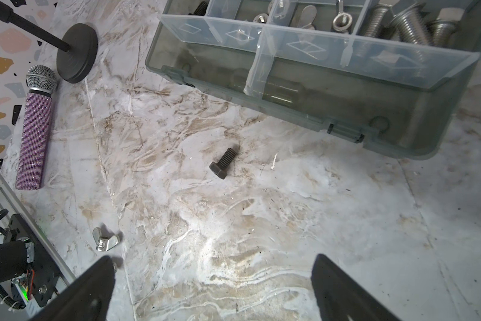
If this image loads line by line from the top down, which of the silver screw at (444, 25) or the black screw at (218, 167) appears on screen first?
the silver screw
Would swinging the camera left bring the silver screw at (444, 25) closer to the middle of the image?
no
If the arm slides the black screw at (218, 167) to the left in the image, does that move it toward or away from the silver screw at (444, 25)?
away from
Which is safer from a crop that removes the bottom part of the photo, the black screw at (218, 167) or the silver screw at (444, 25)?
the silver screw
